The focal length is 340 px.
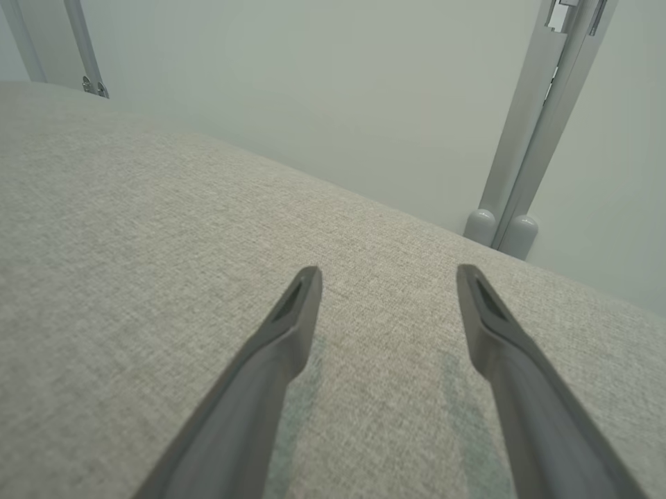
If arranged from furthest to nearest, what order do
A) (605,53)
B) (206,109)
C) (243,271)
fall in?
(206,109)
(605,53)
(243,271)

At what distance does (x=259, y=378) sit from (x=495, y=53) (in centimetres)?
43.1

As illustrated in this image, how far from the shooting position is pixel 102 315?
0.121m

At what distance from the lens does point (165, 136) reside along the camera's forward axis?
0.897 ft

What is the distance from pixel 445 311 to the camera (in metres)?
0.129

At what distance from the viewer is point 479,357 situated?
8.3 cm

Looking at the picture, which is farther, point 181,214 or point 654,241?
point 654,241

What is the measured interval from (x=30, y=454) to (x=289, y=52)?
1.835 feet

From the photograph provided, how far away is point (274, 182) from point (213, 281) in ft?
0.329

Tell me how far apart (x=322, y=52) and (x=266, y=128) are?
18.5 centimetres

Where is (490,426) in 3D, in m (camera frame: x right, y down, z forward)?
(0.044, 0.051, 0.092)

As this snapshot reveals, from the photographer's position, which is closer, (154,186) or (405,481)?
(405,481)

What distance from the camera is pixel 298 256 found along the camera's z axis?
0.153 m

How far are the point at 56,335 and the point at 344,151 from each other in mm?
488

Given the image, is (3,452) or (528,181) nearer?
(3,452)

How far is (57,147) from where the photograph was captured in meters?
0.237

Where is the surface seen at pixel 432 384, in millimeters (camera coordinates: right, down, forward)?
(31, 42, 102)

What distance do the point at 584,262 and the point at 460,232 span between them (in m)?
0.170

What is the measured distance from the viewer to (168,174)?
21.3cm

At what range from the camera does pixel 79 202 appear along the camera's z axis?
179mm

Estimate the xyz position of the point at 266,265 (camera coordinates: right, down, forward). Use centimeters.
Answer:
(-2.7, 0.7, 14.7)

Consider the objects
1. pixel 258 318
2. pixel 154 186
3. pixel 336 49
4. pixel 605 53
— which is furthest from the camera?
pixel 336 49

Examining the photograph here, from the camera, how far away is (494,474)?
8.2 cm
